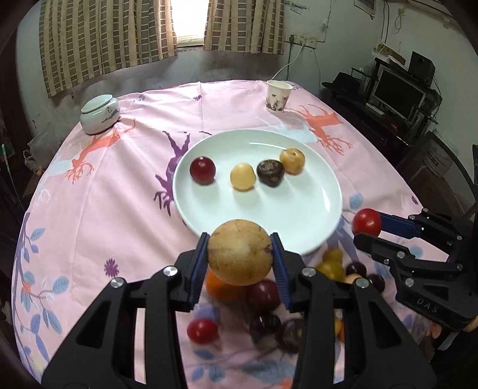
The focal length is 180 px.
Identify the lidded ceramic jar and give its position relative to the camera as x, y, z in centimeters, using the axes x right, y up, z forward. -> (-38.1, 20.7, 36.4)
What translation vector, in centimeters, points from the camera to the paper cup? Axes: x right, y up, z forward. -> (10.2, 24.7, 43.1)
